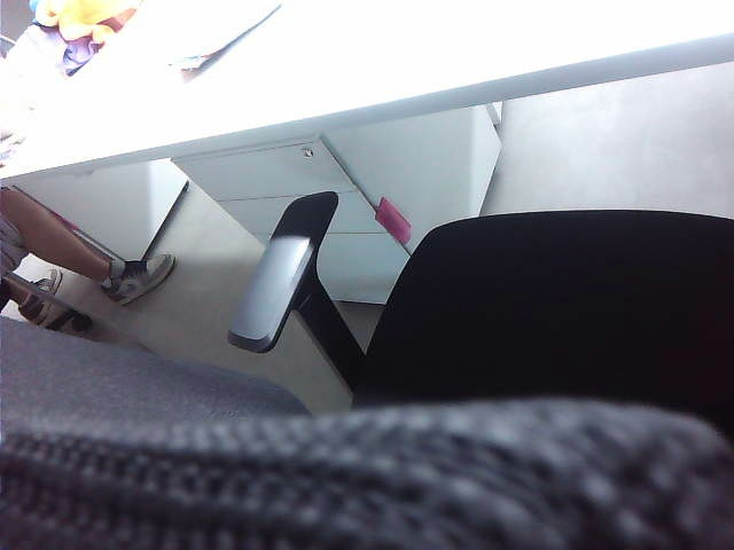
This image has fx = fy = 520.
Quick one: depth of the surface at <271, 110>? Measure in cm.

62.2 cm

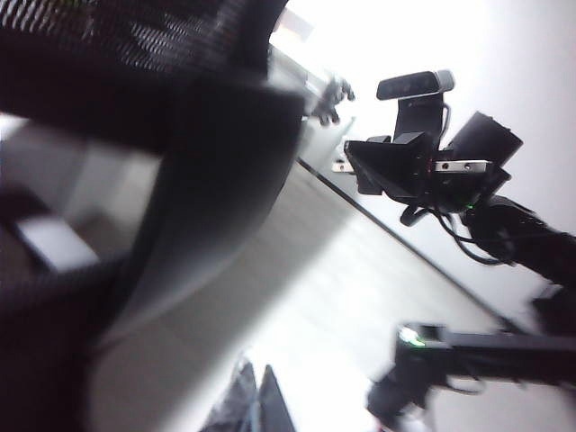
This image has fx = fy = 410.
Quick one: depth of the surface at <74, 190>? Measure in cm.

149.4 cm

